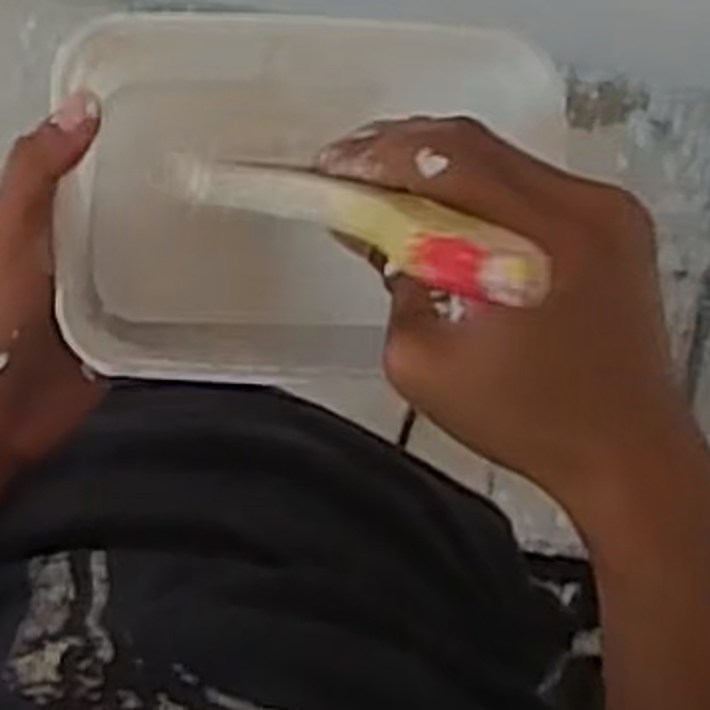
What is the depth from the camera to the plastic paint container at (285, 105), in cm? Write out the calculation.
Edges: (51, 105), (565, 105)
Real size parallel to the image plane ≈ 18.3 cm
Size in the image = 565 - 51 = 514 px
Focal length ≈ 1320 px
Depth = focal length · real size / size in the image = 1320 · 18.3 / 514 = 47.0 cm
